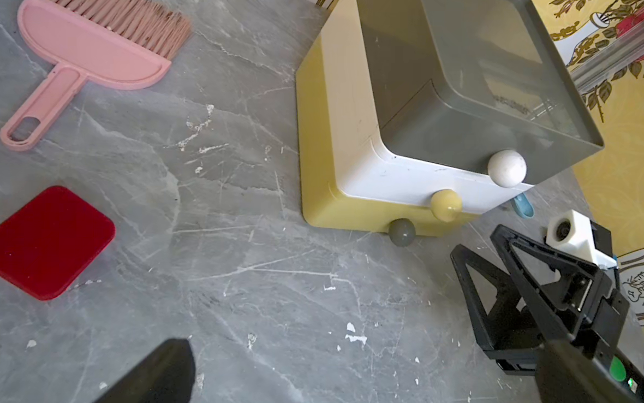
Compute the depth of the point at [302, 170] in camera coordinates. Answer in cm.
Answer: 38.5 cm
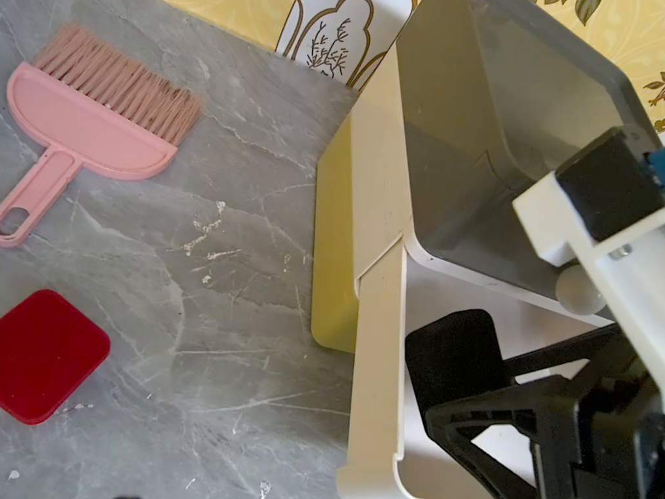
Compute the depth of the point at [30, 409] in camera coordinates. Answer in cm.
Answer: 23.7 cm
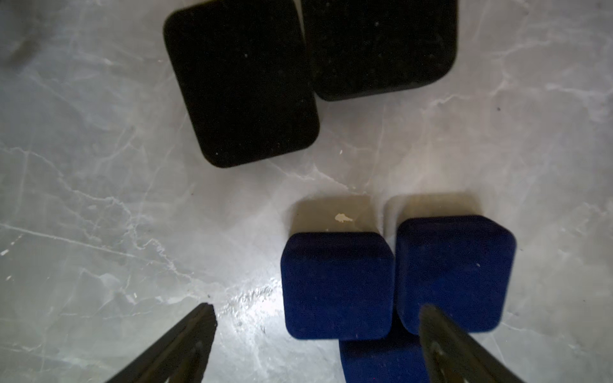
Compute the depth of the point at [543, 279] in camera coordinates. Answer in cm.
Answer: 13.5 cm
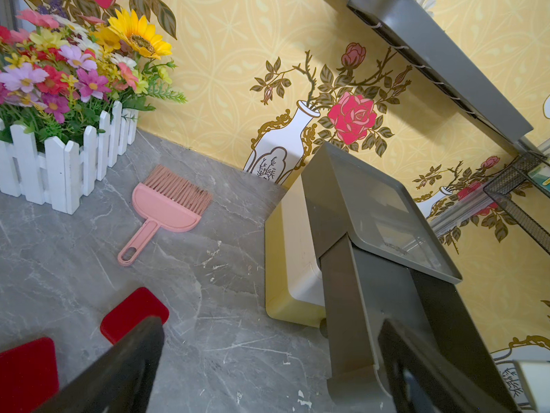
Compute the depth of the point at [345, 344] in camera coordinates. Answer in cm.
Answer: 22.7 cm
